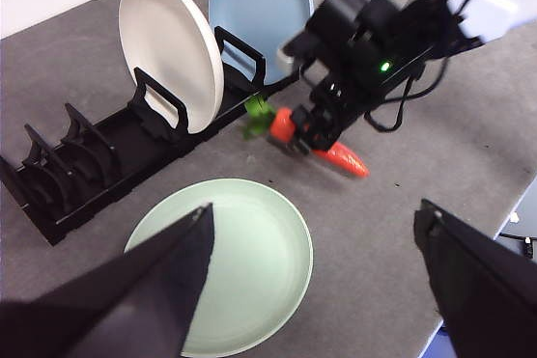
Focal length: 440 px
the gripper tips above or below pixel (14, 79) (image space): below
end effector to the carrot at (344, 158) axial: 39.8cm
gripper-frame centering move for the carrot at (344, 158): right 3.6cm, down 16.3cm
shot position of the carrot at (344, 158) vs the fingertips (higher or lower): higher
